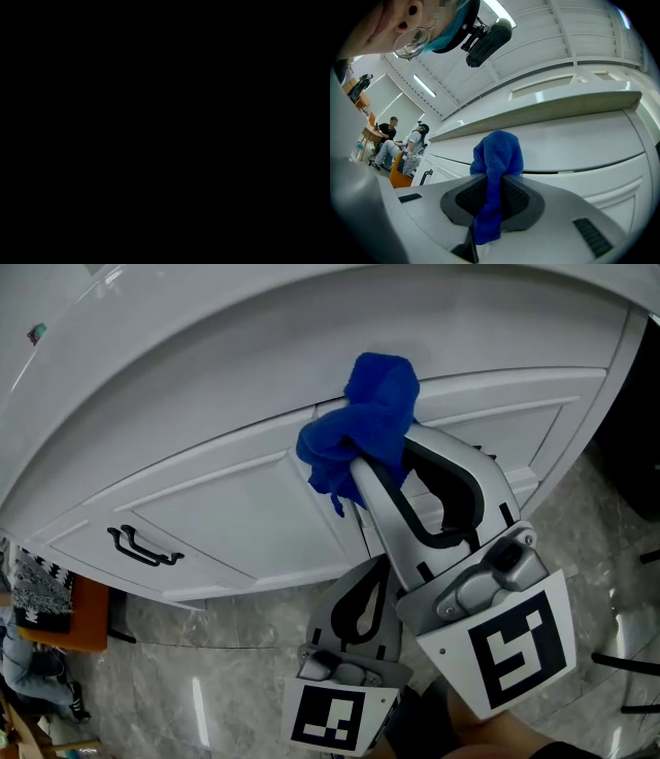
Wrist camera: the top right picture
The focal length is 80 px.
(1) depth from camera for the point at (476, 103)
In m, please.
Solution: About 2.227 m.
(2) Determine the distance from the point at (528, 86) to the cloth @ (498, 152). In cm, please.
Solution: approx 188.9 cm
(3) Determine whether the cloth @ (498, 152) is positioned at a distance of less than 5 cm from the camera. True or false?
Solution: false
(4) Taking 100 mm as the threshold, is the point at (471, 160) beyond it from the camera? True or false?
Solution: true
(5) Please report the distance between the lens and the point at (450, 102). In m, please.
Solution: The depth is 2.896 m.
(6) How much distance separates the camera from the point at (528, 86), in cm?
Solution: The camera is 147.1 cm from the point at (528, 86).
